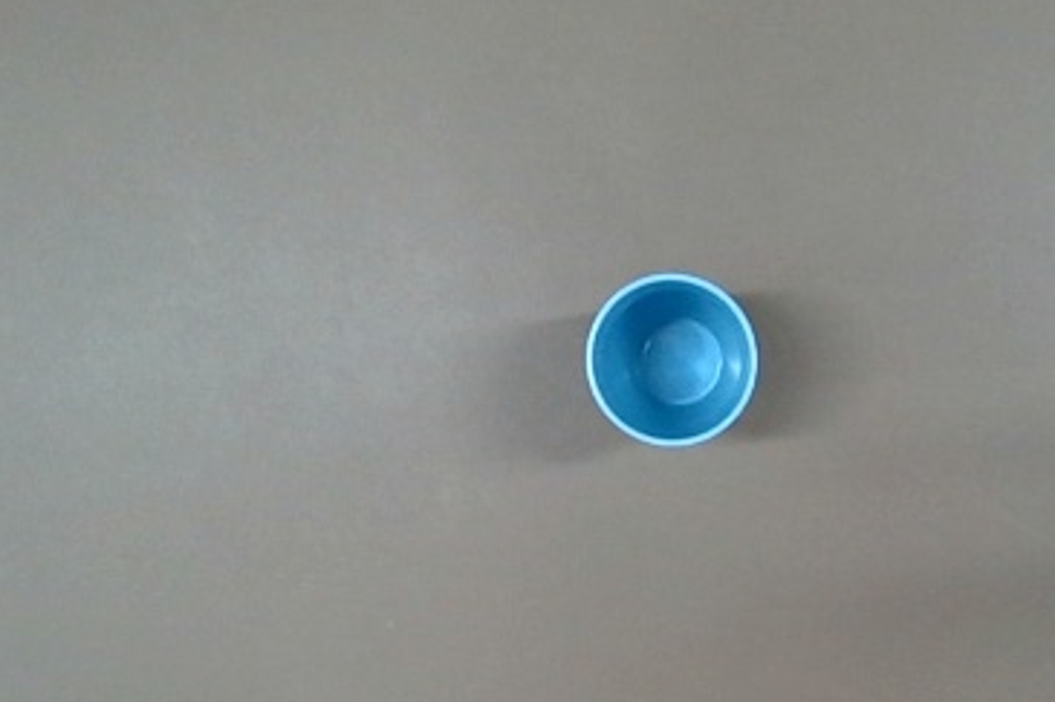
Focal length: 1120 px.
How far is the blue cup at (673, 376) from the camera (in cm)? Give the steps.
Actual size ≈ 8.3 cm
Endpoints: (673, 275), (673, 446)
Apparent size = 446 − 275 = 171 px
Distance = focal length × actual size / apparent size = 1120 × 8.3 / 171 = 54.4 cm
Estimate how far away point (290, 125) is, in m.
0.596
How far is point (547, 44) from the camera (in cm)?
59.2
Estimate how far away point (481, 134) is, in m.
0.598
